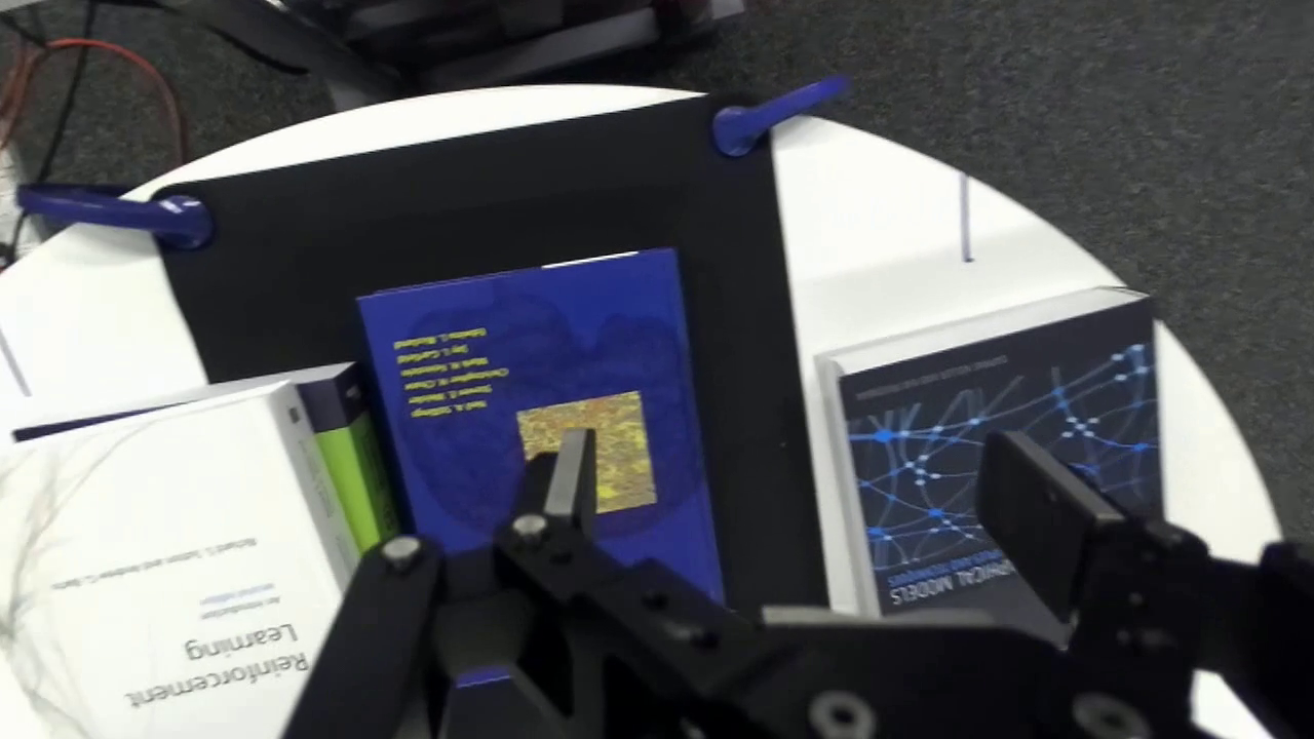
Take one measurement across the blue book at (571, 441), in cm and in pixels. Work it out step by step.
Actual span ≈ 18.3 cm
Edges: (398, 467), (697, 423)
Apparent span = √((697 − 398)² + (467 − 423)²) = 302 px
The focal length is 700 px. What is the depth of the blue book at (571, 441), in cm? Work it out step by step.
Depth = focal length × actual span ÷ apparent span = 700 × 18.3 ÷ 302 = 42.4 cm
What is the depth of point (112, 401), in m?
0.431
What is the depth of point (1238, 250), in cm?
128.4
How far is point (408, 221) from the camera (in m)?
0.422
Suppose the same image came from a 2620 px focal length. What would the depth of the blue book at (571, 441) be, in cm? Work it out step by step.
Depth = focal length × actual span ÷ apparent span = 2620 × 18.3 ÷ 302 = 158.8 cm
